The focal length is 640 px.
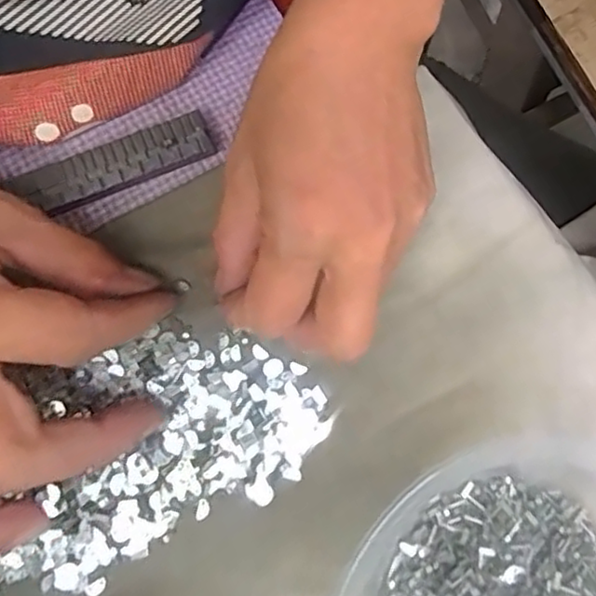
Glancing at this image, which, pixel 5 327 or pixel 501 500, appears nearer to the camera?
pixel 5 327

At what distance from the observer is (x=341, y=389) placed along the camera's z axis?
0.26 m

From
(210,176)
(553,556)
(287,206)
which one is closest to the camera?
(287,206)

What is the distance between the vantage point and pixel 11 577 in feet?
0.86

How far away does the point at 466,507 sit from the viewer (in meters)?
0.25

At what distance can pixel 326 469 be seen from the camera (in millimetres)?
257

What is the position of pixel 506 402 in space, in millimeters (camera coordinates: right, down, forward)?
(82, 39, 255)

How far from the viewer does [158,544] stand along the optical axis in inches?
10.27

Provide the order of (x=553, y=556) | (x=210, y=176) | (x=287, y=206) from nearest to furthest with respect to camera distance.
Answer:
(x=287, y=206) → (x=553, y=556) → (x=210, y=176)

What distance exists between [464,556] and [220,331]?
122mm

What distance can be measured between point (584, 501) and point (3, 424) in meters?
0.20

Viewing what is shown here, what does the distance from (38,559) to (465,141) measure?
222mm

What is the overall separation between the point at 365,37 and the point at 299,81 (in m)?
0.03

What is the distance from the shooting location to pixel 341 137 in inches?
7.69

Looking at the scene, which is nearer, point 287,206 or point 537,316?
point 287,206

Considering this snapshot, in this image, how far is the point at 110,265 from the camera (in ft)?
0.81

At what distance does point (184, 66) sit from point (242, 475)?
16.1 cm

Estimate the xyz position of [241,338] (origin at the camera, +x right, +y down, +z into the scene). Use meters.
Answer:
(-0.019, 0.013, 0.262)

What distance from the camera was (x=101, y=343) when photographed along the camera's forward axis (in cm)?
22.9

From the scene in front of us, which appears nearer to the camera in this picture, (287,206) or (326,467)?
(287,206)

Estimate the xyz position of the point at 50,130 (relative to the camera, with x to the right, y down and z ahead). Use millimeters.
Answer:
(-96, -68, 264)

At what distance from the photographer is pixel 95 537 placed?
10.25 inches

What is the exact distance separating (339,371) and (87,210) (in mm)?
119
